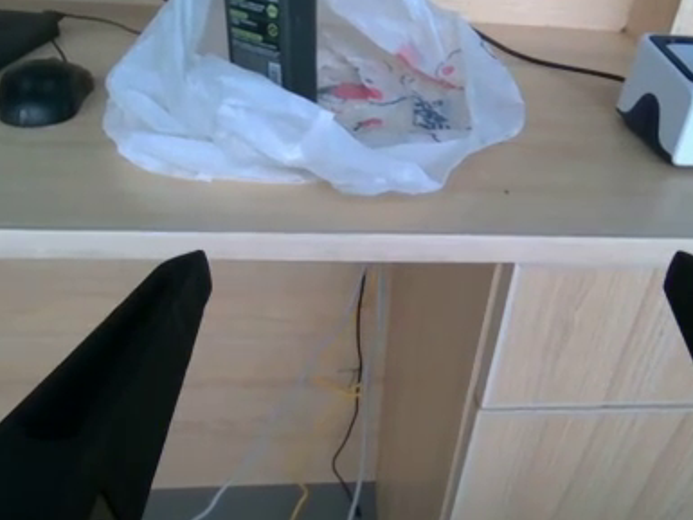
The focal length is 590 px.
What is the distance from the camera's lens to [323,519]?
1.160 metres

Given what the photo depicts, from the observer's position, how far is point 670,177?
16.12 inches

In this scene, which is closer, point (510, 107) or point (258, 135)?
point (258, 135)

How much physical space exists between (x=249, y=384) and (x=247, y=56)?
71.2 cm

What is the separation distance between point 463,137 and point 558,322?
0.138m

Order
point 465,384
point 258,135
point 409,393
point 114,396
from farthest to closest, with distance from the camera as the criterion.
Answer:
point 409,393 → point 465,384 → point 258,135 → point 114,396

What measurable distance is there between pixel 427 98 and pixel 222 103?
0.743 feet

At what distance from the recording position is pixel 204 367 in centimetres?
104.2

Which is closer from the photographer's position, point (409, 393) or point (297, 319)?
point (409, 393)

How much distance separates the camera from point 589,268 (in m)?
0.355

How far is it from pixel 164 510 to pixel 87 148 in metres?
0.984

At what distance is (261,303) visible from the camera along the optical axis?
0.953m

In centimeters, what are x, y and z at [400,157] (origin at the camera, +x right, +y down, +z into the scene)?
(3.2, -5.8, 33.9)

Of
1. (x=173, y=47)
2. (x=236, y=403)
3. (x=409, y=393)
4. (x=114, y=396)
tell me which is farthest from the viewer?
(x=236, y=403)

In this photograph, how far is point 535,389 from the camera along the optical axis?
41.5 centimetres

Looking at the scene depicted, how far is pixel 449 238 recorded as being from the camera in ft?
1.101

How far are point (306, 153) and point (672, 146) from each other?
0.273 metres

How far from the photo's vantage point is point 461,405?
45.4 centimetres

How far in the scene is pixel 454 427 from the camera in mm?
476

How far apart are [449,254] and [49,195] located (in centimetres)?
23.7

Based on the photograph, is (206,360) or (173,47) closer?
(173,47)

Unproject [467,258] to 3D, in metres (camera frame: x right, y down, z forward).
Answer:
(0.071, -0.001, 0.340)

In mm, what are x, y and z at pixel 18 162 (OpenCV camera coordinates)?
(-207, -61, 401)
